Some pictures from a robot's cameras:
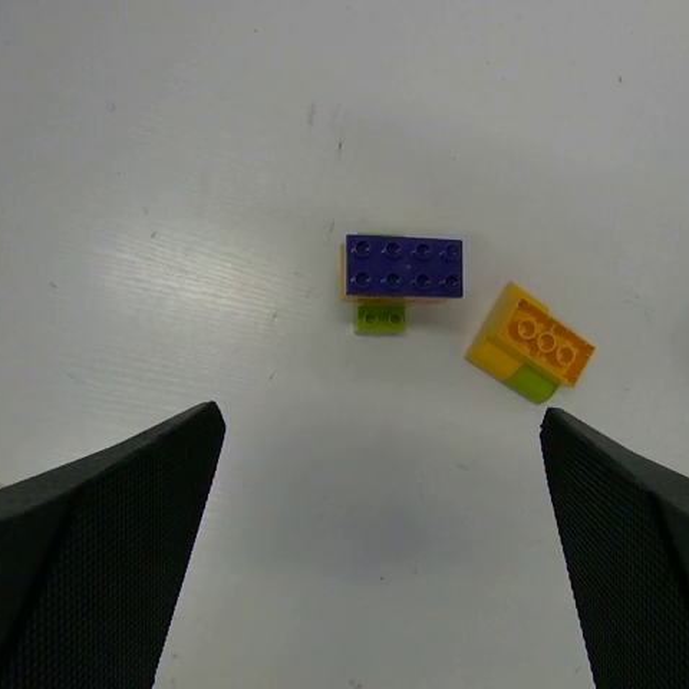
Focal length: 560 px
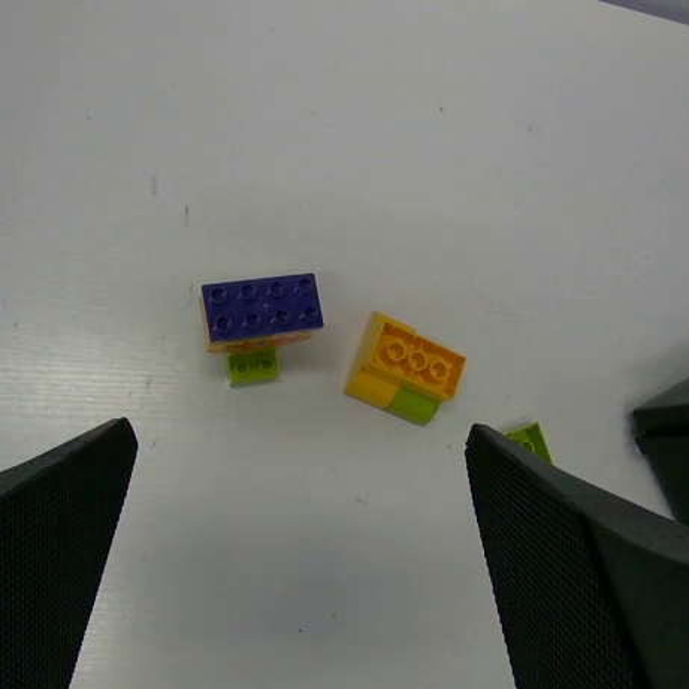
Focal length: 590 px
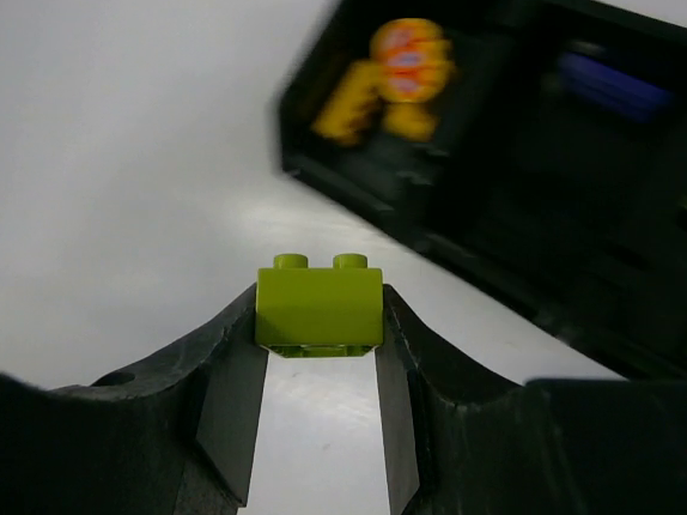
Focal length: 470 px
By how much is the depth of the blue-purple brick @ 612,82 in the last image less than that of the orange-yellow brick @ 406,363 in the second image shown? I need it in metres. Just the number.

0.096

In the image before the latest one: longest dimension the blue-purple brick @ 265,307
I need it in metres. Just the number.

0.063

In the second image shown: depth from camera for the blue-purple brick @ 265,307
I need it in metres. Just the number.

0.317

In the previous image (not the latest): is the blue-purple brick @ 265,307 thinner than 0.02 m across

Nope.

